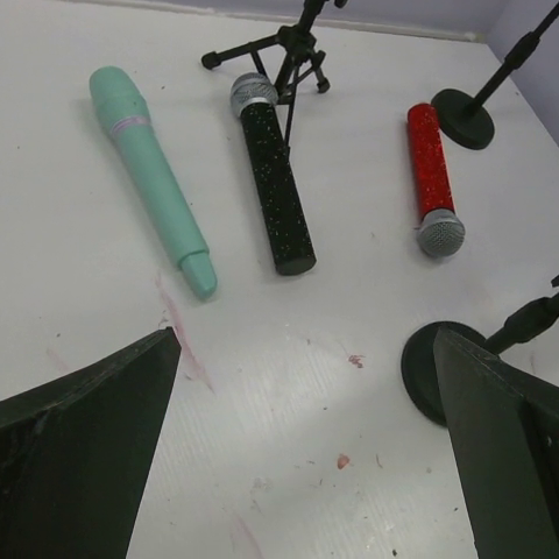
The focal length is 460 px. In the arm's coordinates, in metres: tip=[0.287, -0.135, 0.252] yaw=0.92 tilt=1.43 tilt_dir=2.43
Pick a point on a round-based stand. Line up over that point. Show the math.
Round-based stand: pixel (424, 370)
Where the gripper would land: (188, 463)
Error right in the image ≈ 0.207 m
Error up in the image ≈ 0.096 m
Image right, in the arm's axes = (cos(yaw), sin(yaw)) = (cos(0.92), sin(0.92)) = (0.606, 0.796)
Image up, in the arm's axes = (-sin(yaw), cos(yaw)) = (-0.796, 0.606)
Move = error right × image right + error up × image up = 0.207 × (0.606, 0.796) + 0.096 × (-0.796, 0.606) = (0.049, 0.223) m
Goal = tip + move = (0.287, -0.135) + (0.049, 0.223) = (0.336, 0.088) m
Distance to move = √(0.049² + 0.223²) = 0.228 m
Lined up already (within 0.02 m)? 0.228 ≥ 0.02, so no
